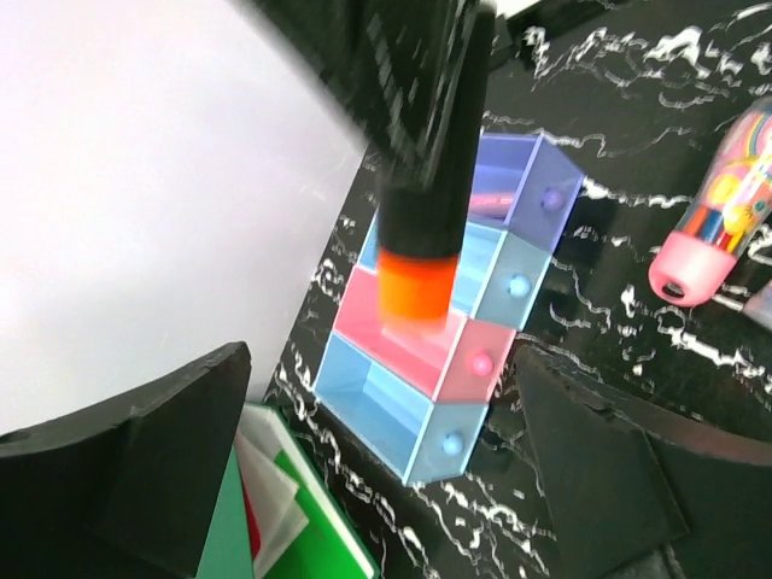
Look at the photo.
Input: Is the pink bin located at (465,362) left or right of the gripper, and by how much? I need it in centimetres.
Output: 6.5 centimetres right
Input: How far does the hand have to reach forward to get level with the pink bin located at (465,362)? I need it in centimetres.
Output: 12.7 centimetres
